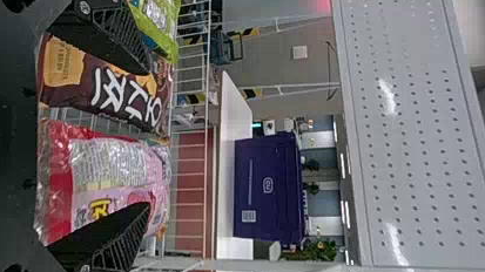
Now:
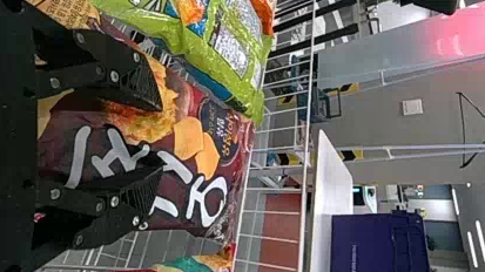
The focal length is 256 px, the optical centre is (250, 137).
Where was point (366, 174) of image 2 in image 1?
[264, 109]
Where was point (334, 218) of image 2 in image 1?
[236, 143]
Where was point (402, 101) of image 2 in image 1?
[292, 46]
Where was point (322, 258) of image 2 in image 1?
[228, 171]
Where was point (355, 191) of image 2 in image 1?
[257, 126]
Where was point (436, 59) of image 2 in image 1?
[317, 10]
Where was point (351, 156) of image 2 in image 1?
[252, 94]
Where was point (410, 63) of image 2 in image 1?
[299, 13]
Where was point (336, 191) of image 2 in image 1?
[237, 121]
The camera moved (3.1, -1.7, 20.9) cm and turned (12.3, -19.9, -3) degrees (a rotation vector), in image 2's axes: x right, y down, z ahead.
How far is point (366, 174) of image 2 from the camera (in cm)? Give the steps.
Same point in image 1: (264, 109)
Lens distortion: small
With the camera's turn undone = (264, 109) rotated by (-12.3, 19.9, 3) degrees = (359, 168)
Shift in x = 359 - 366 = -7 px, too small to triangulate
Estimated depth ≈ 229.0 cm
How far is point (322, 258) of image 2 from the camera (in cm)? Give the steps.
Same point in image 1: (228, 171)
Lens distortion: small
With the camera's turn undone = (228, 171) rotated by (-12.3, 19.9, 3) degrees = (317, 233)
Shift in y = 233 - 258 = -25 px
Pixels from centre = 233 - 137 = 96 px
Depth = (focal length · move down - pixels from centre · move ahead) / shift = (256 · (-1.7) - 96 · 20.9) / (-25) = (-435.2 - 2006.4) / (-25) = -2441.6 / (-25) = 97.7 cm
